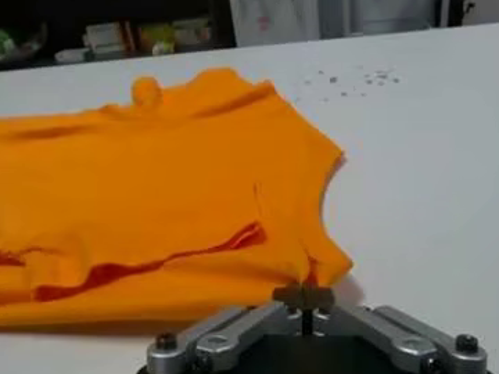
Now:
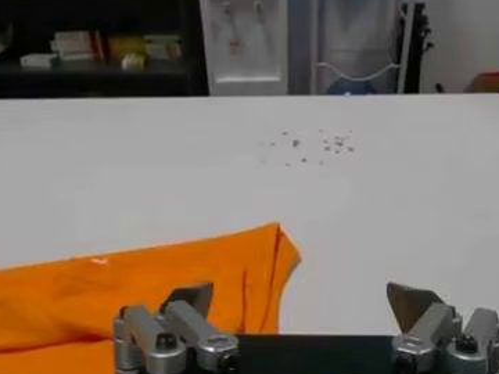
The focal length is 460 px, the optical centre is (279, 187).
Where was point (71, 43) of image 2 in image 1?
[102, 36]
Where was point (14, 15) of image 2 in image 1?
[47, 13]
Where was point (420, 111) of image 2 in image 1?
[473, 41]
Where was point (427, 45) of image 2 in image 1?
[468, 5]
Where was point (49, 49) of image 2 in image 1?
[81, 43]
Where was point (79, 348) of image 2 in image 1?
[95, 286]
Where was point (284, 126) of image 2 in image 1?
[320, 66]
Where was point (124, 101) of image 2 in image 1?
[148, 60]
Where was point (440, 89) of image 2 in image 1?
hidden
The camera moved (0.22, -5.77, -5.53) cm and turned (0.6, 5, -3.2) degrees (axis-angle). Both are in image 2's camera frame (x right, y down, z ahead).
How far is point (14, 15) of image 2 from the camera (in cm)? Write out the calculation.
In image 1: (47, 13)
Lens distortion: small
Without the rotation = (47, 13) rotated by (-0.6, -5, 3.2) degrees = (6, -4)
Parallax in y = -4 - 15 = -19 px
Pixels from centre = -4 - 187 = -191 px
Depth = (focal length · move down - pixels from centre · move ahead) / parallax = (460 · (-5.77) - (-191) · (-5.53)) / (-19) = (-2654.2 - 1056.23) / (-19) = -3710.43 / (-19) = 195.3 cm
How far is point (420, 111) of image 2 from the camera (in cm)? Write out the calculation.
In image 1: (473, 41)
Lens distortion: small
Without the rotation = (473, 41) rotated by (-0.6, -5, 3.2) degrees = (434, 60)
Parallax in y = 60 - 111 = -51 px
Pixels from centre = 60 - 187 = -127 px
Depth = (focal length · move down - pixels from centre · move ahead) / parallax = (460 · (-5.77) - (-127) · (-5.53)) / (-51) = (-2654.2 - 702.31) / (-51) = -3356.51 / (-51) = 65.8 cm
